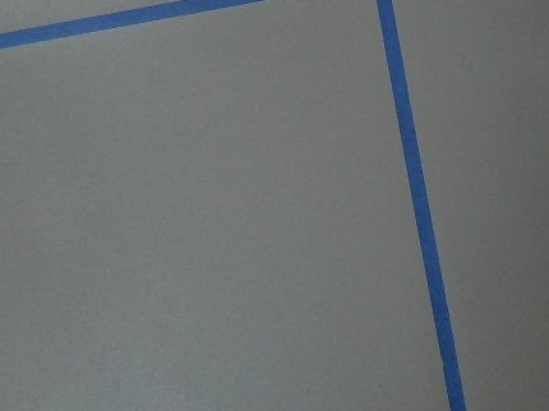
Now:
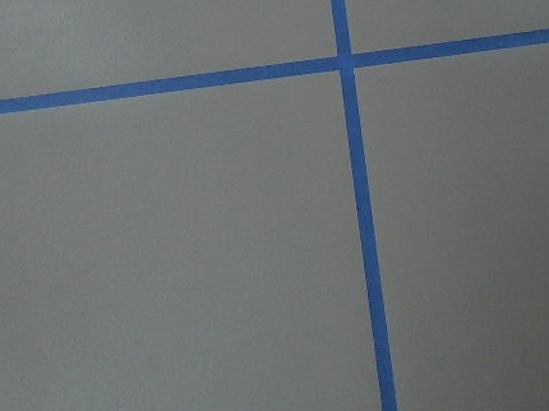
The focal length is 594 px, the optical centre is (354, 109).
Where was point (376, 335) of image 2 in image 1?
[424, 256]
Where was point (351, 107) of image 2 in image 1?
[387, 21]
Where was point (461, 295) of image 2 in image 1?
[512, 211]
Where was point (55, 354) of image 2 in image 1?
[94, 291]
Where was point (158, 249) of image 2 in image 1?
[193, 180]
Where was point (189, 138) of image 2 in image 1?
[216, 62]
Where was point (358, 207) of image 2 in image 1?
[400, 126]
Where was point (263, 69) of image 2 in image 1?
out of view
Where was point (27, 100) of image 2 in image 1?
[39, 30]
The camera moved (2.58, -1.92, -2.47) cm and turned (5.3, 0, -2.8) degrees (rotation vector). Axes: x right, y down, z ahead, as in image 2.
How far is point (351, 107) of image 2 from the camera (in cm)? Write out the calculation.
Match in image 1: (387, 21)
Lens distortion: small
With the camera's turn undone = (387, 21) rotated by (-5.3, 0, 2.8) degrees = (390, 78)
Shift in x = 390 − 351 = 39 px
Pixels from centre = 390 − 354 = 36 px
Depth = (focal length × move right − pixels from centre × move ahead) ÷ shift = (594 × 2.58 − 36 × (-2.47)) ÷ 39 = (1532.52 − (-88.92)) ÷ 39 = 1621.44 ÷ 39 = 41.6 cm
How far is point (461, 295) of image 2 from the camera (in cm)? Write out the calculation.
Match in image 1: (512, 211)
Lens distortion: small
With the camera's turn undone = (512, 211) rotated by (-5.3, 0, 2.8) degrees = (509, 276)
Shift in x = 509 − 461 = 48 px
Pixels from centre = 509 − 354 = 155 px
Depth = (focal length × move right − pixels from centre × move ahead) ÷ shift = (594 × 2.58 − 155 × (-2.47)) ÷ 48 = (1532.52 − (-382.85)) ÷ 48 = 1915.37 ÷ 48 = 39.9 cm
